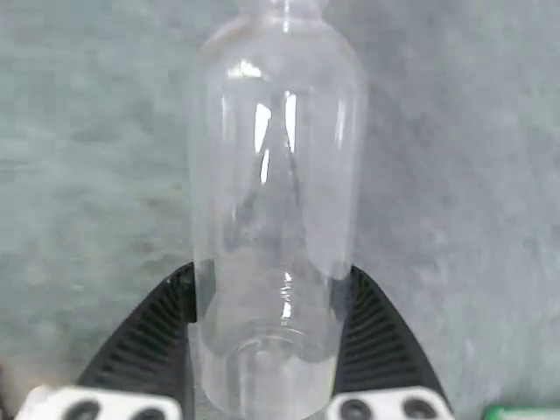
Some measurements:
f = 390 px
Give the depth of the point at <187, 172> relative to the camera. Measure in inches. The depth is 7.5 in.
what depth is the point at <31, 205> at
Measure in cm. Approximately 17.8 cm.
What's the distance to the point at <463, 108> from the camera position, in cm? Estimated at 22.0 cm.
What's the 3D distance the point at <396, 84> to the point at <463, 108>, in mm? About 43 mm apart.
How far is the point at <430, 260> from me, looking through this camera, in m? That's 0.233 m.
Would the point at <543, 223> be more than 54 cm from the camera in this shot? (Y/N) N
